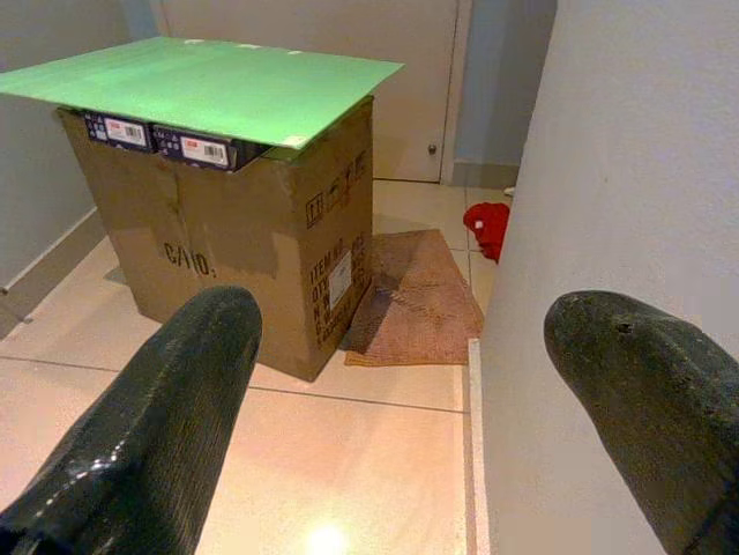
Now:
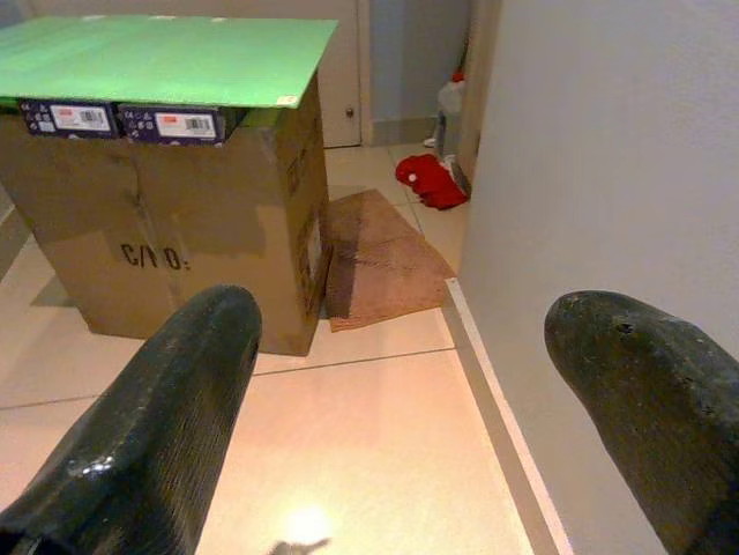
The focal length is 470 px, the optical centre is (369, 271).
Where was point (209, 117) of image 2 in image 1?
[223, 146]
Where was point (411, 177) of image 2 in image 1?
[478, 224]
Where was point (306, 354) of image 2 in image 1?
[313, 380]
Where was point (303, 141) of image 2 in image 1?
[334, 177]
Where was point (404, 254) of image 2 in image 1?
[443, 302]
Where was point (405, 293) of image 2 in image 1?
[430, 342]
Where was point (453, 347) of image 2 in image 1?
[460, 411]
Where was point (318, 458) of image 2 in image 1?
[287, 489]
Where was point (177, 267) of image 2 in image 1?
[206, 273]
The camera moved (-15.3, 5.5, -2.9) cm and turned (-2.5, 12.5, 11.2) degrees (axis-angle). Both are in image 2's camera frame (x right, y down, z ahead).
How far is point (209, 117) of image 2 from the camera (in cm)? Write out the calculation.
Same point in image 1: (223, 146)
Lens distortion: small
With the camera's turn undone = (223, 146) rotated by (2.5, -12.5, -11.2) degrees = (71, 155)
Shift in x = 71 - 209 = -138 px
Pixels from centre = 71 - 369 = -298 px
Depth = (focal length * move right - pixels from centre * move ahead) / shift = (470 * (-15.3) - (-298) * (-2.9)) / (-138) = (-7191 - 864.2) / (-138) = -8055.2 / (-138) = 58.4 cm
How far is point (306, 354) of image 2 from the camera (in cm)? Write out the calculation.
Same point in image 1: (313, 380)
Lens distortion: small
With the camera's turn undone = (313, 380) rotated by (2.5, -12.5, -11.2) degrees = (228, 383)
Shift in x = 228 - 306 = -78 px
Pixels from centre = 228 - 369 = -141 px
Depth = (focal length * move right - pixels from centre * move ahead) / shift = (470 * (-15.3) - (-141) * (-2.9)) / (-78) = (-7191 - 408.9) / (-78) = -7599.9 / (-78) = 97.4 cm
